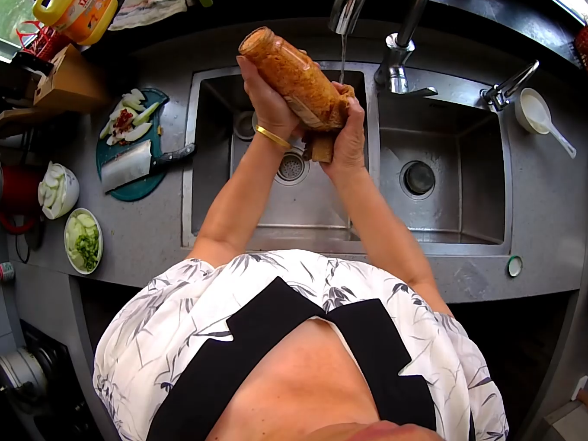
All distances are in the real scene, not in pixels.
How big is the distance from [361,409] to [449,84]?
652 mm

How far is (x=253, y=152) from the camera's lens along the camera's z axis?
0.340m

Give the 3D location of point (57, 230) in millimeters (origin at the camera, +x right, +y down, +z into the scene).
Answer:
(-715, 18, 571)

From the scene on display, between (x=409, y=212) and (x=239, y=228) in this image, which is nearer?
(x=239, y=228)

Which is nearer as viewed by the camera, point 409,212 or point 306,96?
point 306,96

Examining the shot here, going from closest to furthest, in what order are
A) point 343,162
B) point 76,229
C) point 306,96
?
point 306,96, point 343,162, point 76,229

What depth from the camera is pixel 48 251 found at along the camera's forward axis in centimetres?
57.8

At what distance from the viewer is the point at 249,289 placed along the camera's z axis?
0.243 metres

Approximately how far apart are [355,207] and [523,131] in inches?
21.12

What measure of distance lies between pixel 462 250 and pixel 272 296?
466 mm

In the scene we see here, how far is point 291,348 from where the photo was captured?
0.194 metres

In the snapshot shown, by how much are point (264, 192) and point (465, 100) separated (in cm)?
52.0

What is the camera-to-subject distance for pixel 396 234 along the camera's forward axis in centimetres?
35.1

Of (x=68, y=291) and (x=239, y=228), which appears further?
(x=68, y=291)

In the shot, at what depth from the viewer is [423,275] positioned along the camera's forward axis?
0.344 m

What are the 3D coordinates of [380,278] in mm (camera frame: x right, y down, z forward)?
(99, 66, 289)

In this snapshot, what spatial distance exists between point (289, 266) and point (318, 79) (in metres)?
0.225

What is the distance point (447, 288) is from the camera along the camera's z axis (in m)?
0.494

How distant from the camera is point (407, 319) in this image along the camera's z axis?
0.227 m

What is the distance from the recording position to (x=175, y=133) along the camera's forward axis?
0.543 m

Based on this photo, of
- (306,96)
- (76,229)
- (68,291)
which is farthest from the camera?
(68,291)

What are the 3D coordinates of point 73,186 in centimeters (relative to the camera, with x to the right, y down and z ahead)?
(-58.4, -10.1, 53.1)

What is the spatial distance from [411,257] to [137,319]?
339 mm
